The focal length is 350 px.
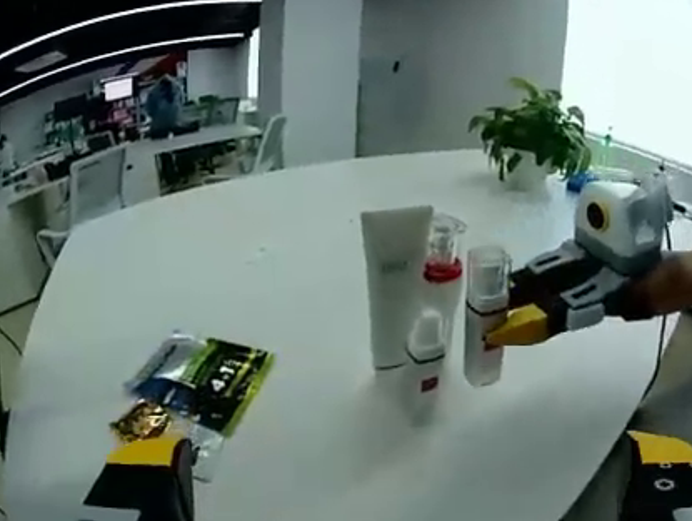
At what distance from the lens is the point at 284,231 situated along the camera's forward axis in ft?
2.324

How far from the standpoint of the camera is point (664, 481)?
0.048 meters

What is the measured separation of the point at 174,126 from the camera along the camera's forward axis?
2.723 metres

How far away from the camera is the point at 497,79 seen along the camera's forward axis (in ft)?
7.702

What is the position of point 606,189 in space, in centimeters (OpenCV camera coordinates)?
(20.2, -6.0, 21.9)

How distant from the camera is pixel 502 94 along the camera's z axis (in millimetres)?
2362

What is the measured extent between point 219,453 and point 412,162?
1.194 m

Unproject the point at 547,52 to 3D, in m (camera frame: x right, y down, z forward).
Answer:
(1.378, -1.557, 1.928)

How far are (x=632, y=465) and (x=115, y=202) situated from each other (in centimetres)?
212.3

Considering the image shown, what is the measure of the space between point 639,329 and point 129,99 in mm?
5522

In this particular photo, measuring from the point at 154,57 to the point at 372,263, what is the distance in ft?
20.159

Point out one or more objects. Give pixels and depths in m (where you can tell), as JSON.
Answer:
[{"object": "clear cap", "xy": [442, 251]}, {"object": "clear-capped white pump bottle", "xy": [486, 318]}, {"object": "potted plant", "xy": [534, 134], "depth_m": 0.868}, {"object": "white table", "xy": [284, 231], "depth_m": 0.708}, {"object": "standing white tube", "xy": [397, 286], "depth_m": 0.287}, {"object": "small white bottle", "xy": [422, 366], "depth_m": 0.269}]

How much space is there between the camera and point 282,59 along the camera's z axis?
99.99 inches

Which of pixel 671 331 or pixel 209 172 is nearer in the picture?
pixel 671 331

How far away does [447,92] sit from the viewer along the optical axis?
9.144 feet

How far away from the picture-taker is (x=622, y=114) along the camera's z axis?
1.639 m

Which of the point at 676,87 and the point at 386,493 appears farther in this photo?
the point at 676,87
